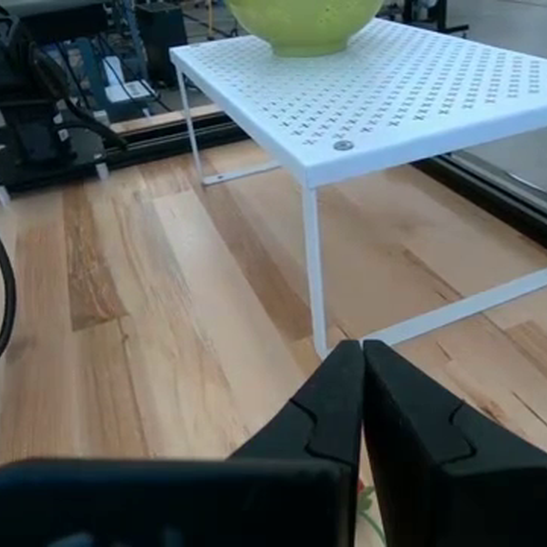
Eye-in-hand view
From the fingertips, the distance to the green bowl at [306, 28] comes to 33 cm.
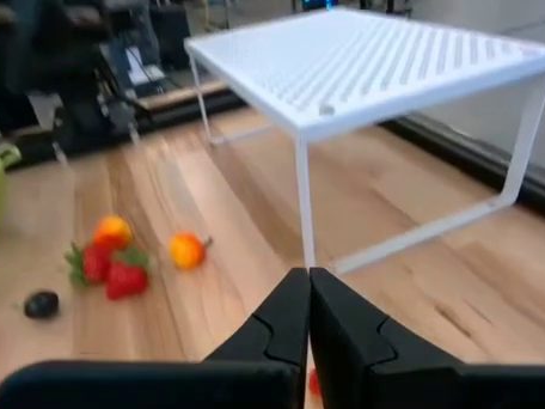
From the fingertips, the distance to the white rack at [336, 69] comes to 25 cm.
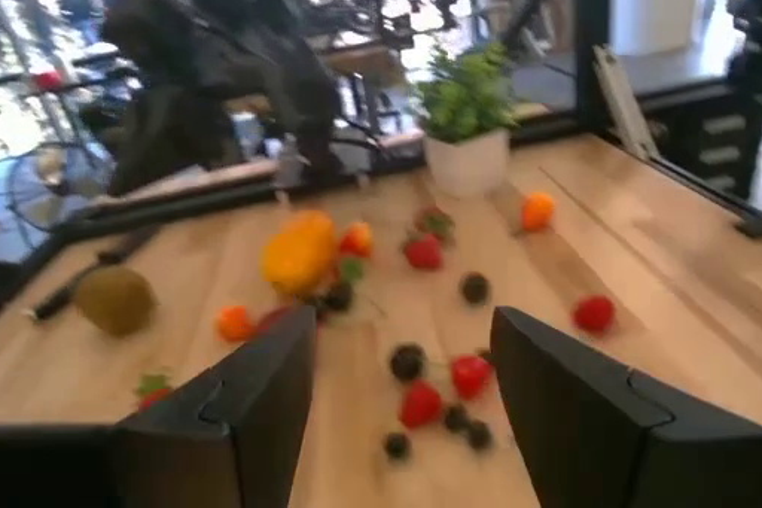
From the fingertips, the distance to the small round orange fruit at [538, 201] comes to 37 cm.
